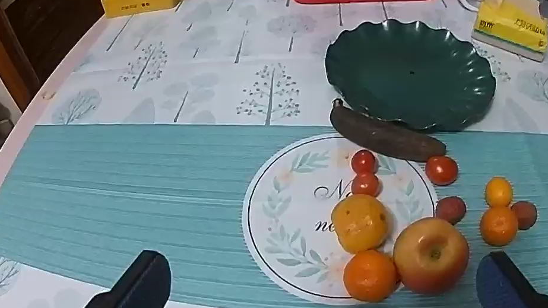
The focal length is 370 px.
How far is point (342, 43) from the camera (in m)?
0.537
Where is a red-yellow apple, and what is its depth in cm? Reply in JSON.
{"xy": [431, 254], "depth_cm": 28.7}
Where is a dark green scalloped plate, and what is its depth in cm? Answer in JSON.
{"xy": [410, 82], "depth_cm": 49.6}
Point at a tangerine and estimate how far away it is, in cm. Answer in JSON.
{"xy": [368, 276], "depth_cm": 29.3}
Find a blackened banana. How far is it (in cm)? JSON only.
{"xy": [386, 138], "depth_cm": 40.1}
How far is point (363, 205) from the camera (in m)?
0.324
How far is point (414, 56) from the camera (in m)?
0.537
